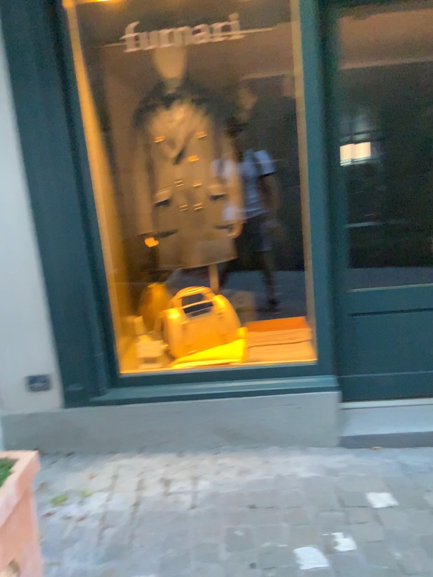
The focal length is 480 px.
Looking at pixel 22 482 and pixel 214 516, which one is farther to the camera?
pixel 214 516

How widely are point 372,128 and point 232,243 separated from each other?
0.88 meters

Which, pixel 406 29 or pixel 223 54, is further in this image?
pixel 223 54

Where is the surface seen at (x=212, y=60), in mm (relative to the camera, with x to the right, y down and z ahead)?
(-24, -1514, 3262)

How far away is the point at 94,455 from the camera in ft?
7.39

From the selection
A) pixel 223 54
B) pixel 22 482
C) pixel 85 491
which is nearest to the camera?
pixel 22 482

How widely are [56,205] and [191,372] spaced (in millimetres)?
979

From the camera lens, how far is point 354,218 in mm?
2207

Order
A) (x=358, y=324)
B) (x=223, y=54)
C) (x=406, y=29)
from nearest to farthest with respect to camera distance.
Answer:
(x=358, y=324)
(x=406, y=29)
(x=223, y=54)

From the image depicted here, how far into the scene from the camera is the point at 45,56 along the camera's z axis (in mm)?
1980

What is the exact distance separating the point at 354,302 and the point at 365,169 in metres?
0.64

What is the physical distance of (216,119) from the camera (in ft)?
8.17

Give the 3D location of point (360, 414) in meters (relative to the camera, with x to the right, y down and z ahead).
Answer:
(0.68, 0.62, 2.23)

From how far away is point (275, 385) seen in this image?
2.20m

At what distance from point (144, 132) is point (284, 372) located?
1415mm

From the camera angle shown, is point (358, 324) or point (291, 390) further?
point (358, 324)

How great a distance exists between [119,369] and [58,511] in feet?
2.53

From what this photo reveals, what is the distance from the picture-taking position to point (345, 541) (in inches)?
63.0

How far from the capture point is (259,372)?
7.41ft

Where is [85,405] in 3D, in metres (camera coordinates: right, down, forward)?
(-0.61, 0.58, 2.24)

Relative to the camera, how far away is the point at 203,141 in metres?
2.54

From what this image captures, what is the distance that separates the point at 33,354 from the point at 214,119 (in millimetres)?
1474

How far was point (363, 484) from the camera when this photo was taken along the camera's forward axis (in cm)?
189
